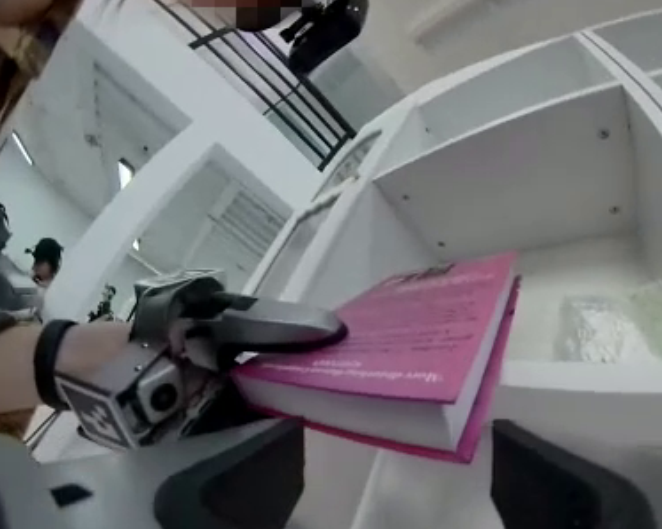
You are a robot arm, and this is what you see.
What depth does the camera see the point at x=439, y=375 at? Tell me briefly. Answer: Roughly 8.9 centimetres from the viewpoint.
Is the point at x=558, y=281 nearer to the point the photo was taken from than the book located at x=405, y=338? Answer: no
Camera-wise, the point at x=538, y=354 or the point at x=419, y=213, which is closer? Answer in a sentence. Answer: I'd say the point at x=538, y=354.
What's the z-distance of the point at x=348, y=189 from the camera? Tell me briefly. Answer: About 47.5 centimetres.
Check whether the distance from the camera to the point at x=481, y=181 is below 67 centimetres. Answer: yes
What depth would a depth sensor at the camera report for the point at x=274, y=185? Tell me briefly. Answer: 192.8 centimetres.
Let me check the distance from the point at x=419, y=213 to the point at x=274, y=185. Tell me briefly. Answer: roughly 163.9 centimetres
